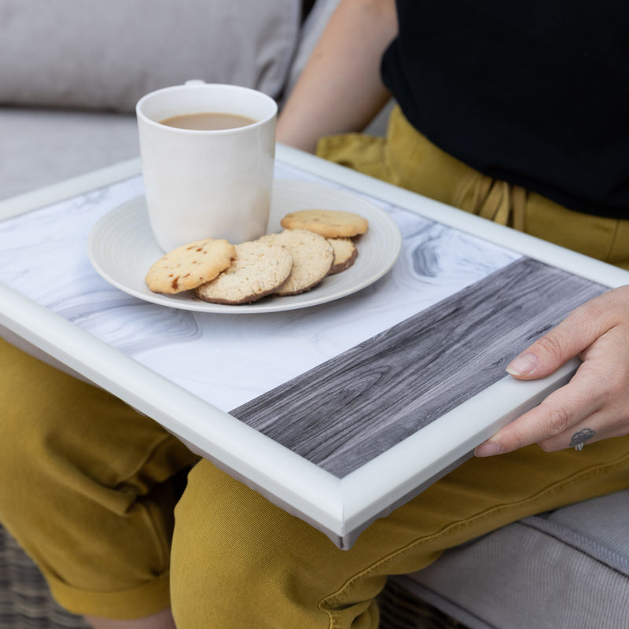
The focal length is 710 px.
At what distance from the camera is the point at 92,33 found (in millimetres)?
1226

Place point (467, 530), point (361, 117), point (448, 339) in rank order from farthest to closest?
point (361, 117) → point (467, 530) → point (448, 339)

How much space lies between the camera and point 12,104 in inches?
51.8

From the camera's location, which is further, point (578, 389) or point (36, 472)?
point (36, 472)

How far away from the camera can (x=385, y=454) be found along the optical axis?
0.39 meters

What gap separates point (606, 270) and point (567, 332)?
14 cm

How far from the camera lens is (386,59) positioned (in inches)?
34.7

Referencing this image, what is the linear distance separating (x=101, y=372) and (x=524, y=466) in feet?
1.21

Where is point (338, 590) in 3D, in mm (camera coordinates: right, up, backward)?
(19, -220, -570)

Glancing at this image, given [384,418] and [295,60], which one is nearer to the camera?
[384,418]

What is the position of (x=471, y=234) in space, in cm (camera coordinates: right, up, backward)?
(14, 7, -66)

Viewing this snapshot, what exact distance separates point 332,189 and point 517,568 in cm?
39

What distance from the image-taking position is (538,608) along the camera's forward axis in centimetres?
64

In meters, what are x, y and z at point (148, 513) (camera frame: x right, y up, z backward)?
(-0.17, -0.20, -0.73)

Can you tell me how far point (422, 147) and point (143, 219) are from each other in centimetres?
35

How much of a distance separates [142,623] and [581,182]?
0.63m

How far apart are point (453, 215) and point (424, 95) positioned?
0.57 feet

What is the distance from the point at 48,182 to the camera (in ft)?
3.71

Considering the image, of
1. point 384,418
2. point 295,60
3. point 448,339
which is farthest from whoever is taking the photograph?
point 295,60

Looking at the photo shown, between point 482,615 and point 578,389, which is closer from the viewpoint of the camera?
point 578,389

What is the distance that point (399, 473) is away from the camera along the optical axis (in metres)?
0.38

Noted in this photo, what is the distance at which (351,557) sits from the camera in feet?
1.86

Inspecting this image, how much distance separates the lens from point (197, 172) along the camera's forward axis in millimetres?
529
